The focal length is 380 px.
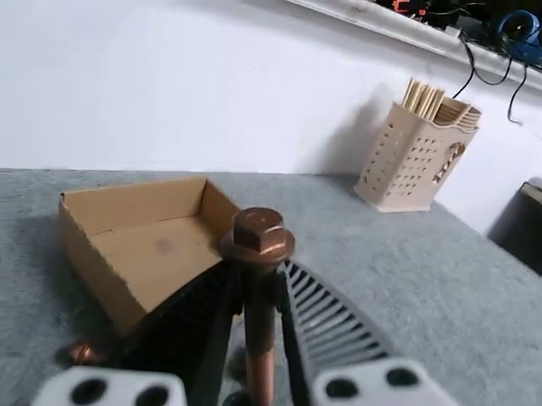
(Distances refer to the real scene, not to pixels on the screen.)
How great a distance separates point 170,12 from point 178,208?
0.205m

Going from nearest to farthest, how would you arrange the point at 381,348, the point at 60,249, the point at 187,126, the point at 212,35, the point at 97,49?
1. the point at 381,348
2. the point at 60,249
3. the point at 97,49
4. the point at 212,35
5. the point at 187,126

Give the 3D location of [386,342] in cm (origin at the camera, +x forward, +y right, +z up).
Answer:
(8.7, 2.6, -3.2)

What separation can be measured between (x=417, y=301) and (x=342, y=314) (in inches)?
14.76

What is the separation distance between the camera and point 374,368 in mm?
76

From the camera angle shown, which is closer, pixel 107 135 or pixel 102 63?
pixel 102 63

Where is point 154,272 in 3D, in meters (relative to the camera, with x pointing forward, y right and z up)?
(0.343, -0.104, -0.063)

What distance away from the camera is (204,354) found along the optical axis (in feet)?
0.281

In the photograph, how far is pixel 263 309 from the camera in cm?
12.1

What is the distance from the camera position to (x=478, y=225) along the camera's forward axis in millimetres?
1043

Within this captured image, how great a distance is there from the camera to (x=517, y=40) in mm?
677

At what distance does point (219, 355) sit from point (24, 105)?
0.392 meters

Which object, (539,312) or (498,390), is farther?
(539,312)

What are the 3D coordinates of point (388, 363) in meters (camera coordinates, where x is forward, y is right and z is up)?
(0.077, 0.024, -0.033)

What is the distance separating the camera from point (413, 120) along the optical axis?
531 mm

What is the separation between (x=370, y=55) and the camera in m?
0.553

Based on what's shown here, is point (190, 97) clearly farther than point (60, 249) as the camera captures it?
Yes

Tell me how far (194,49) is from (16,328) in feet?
1.057

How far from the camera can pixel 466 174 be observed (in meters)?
0.853

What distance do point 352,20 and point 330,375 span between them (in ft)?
1.608

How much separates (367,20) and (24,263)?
46.3 centimetres

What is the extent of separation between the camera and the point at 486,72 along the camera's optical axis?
0.659 meters

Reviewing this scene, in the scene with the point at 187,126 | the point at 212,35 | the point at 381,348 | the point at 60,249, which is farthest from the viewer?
the point at 187,126
